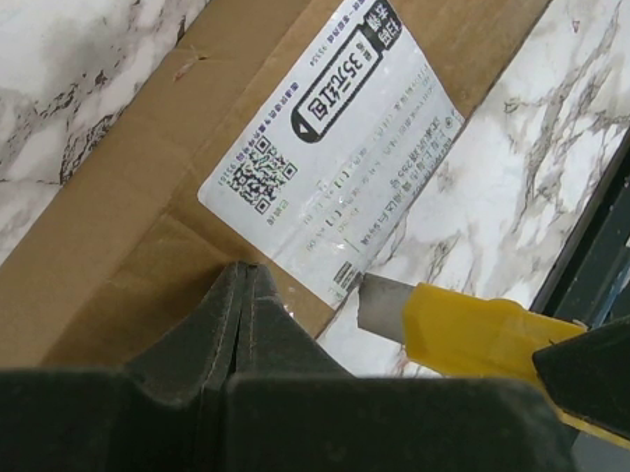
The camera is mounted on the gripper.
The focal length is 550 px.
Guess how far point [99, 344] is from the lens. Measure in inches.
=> 5.1 in
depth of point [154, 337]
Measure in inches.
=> 5.4 in
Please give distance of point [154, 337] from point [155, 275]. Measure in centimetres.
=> 1.7 cm
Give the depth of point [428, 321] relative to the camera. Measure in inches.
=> 6.1 in
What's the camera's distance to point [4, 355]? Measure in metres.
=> 0.137 m
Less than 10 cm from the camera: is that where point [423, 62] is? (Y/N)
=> N
